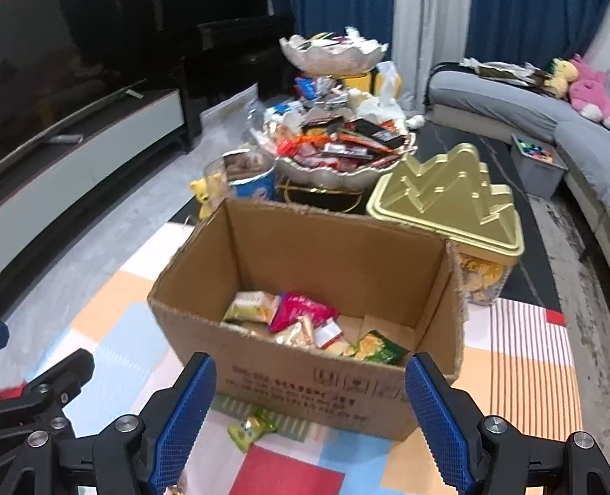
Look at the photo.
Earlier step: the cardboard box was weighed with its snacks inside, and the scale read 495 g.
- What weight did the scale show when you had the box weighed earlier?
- The scale showed 495 g.
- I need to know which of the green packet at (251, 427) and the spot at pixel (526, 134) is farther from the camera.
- The spot at pixel (526, 134).
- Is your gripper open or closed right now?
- It is open.
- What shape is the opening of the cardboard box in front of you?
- The opening of the cardboard box is rectangular.
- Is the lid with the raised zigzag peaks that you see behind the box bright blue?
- No, it is gold.
